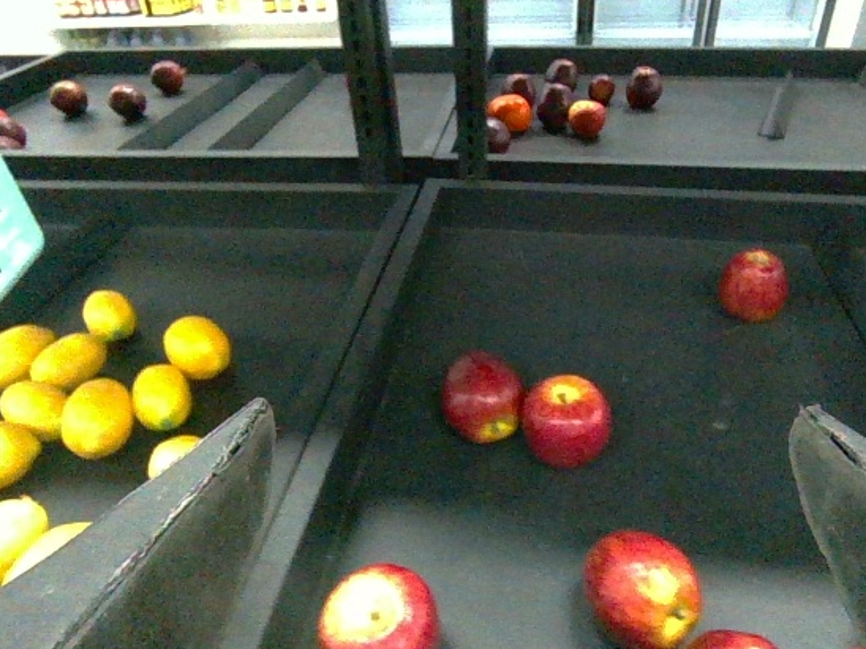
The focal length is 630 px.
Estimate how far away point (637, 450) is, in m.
0.618
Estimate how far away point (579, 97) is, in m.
1.445
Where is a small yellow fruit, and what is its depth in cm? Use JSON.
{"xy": [198, 348], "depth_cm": 69.5}
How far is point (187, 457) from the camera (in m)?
0.083
